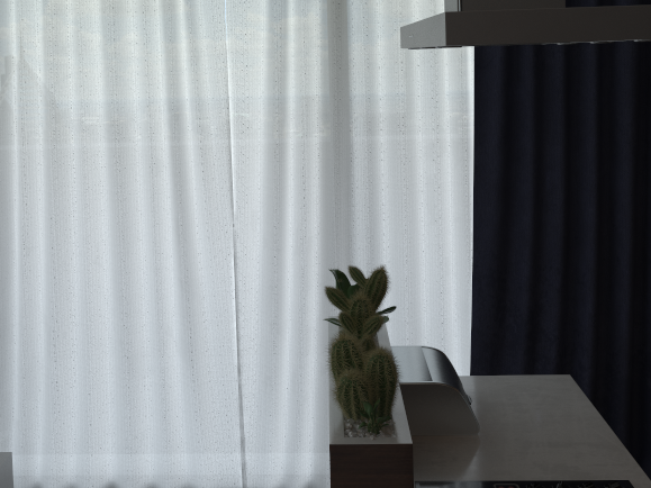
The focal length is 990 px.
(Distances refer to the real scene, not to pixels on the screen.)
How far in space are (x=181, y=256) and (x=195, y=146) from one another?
1.41ft

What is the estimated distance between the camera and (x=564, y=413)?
2931mm

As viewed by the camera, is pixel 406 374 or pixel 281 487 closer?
pixel 406 374

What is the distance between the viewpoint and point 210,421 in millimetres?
4036

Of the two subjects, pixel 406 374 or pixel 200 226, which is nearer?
pixel 406 374

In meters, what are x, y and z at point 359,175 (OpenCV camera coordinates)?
(0.13, -0.26, 3.86)

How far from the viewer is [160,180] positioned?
3.86 m

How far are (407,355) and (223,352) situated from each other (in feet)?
3.92

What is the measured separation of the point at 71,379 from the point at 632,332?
7.15ft

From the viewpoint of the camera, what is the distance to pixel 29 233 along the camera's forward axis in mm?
3894

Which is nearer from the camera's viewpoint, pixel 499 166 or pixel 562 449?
pixel 562 449

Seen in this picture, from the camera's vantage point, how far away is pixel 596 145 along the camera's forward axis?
3.73 meters

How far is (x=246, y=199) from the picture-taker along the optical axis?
3865 millimetres

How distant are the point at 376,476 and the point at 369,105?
6.19 ft

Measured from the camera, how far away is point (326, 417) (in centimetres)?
401

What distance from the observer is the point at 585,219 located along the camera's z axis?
12.5ft

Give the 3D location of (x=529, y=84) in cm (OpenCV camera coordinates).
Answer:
(76, -59, 370)

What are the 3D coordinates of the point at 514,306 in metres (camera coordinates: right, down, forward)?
(0.72, 0.23, 3.91)

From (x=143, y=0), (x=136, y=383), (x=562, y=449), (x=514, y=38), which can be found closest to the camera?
(x=514, y=38)

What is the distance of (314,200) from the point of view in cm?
390

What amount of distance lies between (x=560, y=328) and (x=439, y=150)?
32.0 inches

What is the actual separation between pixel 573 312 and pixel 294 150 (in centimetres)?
124

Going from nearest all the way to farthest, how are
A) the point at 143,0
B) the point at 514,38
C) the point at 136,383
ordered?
1. the point at 514,38
2. the point at 143,0
3. the point at 136,383
